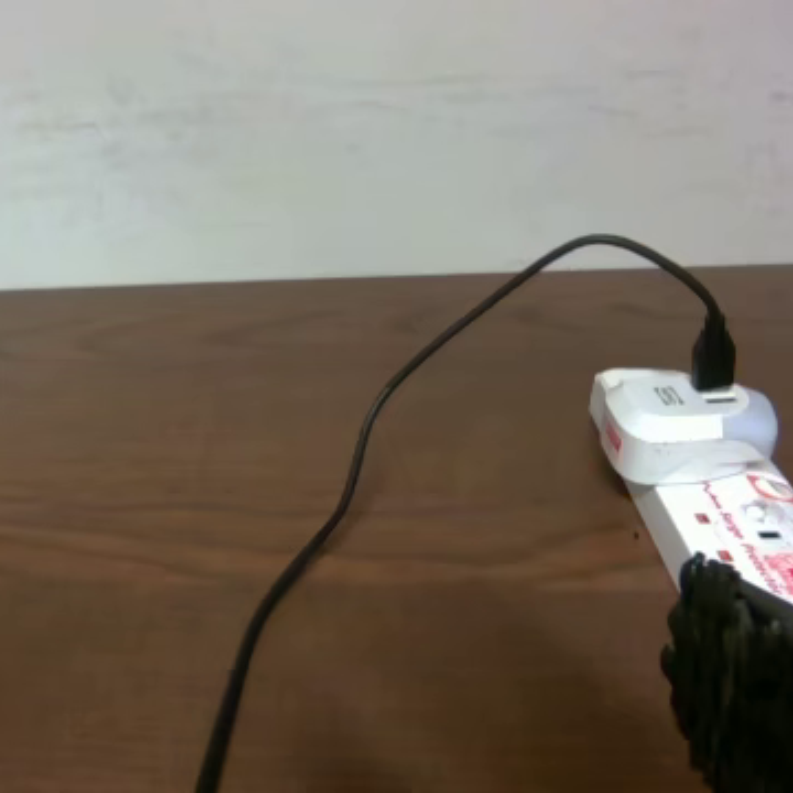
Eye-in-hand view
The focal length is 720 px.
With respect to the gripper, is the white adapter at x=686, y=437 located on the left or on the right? Right.
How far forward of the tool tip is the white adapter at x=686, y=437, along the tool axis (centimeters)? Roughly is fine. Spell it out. Twenty centimetres.
